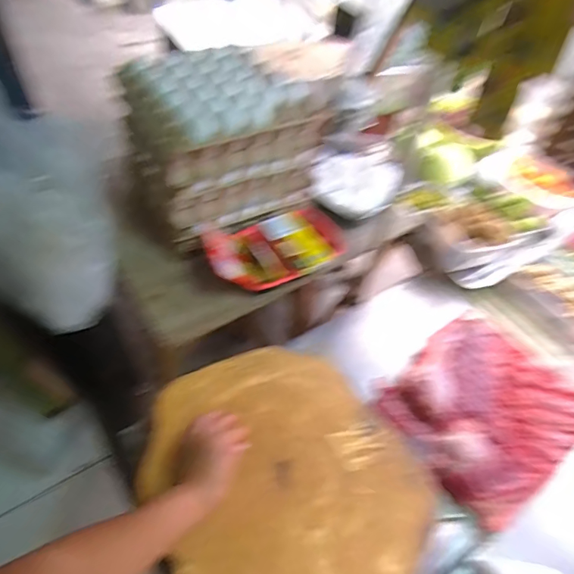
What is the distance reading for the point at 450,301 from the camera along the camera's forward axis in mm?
990

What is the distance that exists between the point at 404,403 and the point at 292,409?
23.0 cm

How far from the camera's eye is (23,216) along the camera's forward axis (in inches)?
25.63

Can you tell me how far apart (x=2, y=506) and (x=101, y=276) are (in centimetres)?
94.3

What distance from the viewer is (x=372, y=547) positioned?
58.7 cm

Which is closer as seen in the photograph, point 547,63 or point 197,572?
point 547,63

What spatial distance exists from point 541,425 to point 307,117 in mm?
691

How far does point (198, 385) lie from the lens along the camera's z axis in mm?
696

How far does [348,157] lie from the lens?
1.02 meters

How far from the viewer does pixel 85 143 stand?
72.3cm

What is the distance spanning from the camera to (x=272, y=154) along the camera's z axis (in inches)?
29.86

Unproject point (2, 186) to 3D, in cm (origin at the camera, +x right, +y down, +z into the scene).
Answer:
(-46.9, -16.6, 71.7)

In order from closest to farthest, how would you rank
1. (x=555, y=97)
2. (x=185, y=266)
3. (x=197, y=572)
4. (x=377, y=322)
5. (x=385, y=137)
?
(x=555, y=97) < (x=197, y=572) < (x=185, y=266) < (x=377, y=322) < (x=385, y=137)

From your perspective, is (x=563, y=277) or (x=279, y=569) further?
(x=563, y=277)

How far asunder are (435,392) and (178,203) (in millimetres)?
564

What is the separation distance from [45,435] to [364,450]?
1089mm

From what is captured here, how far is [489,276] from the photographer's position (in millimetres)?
1006

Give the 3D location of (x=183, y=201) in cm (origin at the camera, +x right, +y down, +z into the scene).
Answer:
(-17.2, -14.2, 72.4)

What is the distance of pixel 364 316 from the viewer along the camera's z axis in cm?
95.5

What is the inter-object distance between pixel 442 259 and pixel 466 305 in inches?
4.83

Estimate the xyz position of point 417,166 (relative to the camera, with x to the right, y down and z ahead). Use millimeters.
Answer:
(349, -323, 1161)

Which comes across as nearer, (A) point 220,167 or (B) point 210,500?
(B) point 210,500

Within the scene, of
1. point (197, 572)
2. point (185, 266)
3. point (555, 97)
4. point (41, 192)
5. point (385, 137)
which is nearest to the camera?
point (555, 97)
